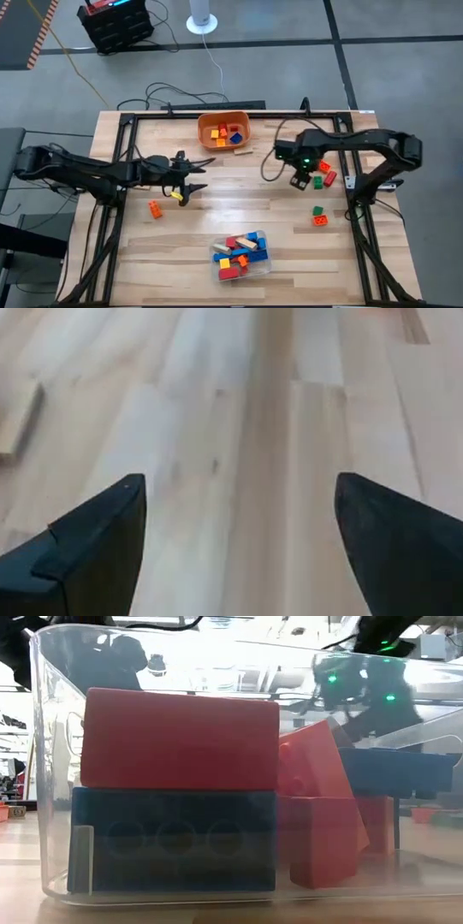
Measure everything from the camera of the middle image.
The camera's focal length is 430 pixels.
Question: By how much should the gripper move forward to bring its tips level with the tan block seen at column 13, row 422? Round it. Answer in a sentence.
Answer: The axial distance from the jaws to the tan block seen at column 13, row 422 is 0.18 m.

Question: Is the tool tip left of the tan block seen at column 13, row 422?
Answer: No

